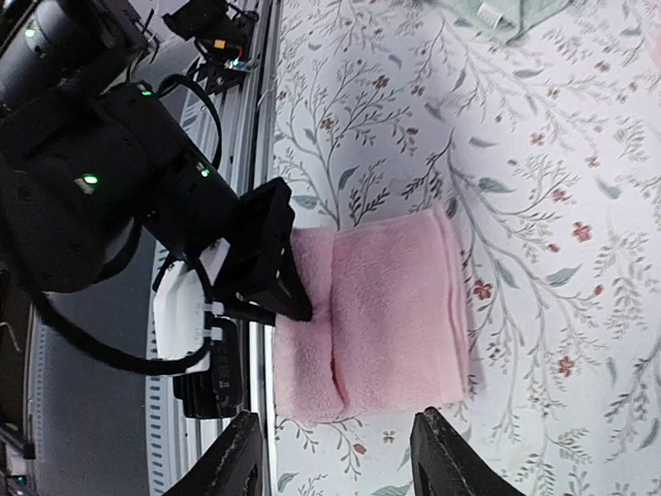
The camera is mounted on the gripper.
Quick check: width of the pink towel near (382,346), in centimetres? Roughly is fine.
=> 14 centimeters
which one closer to camera, the pink towel near (382,346) or the sage green cloth?
=> The pink towel
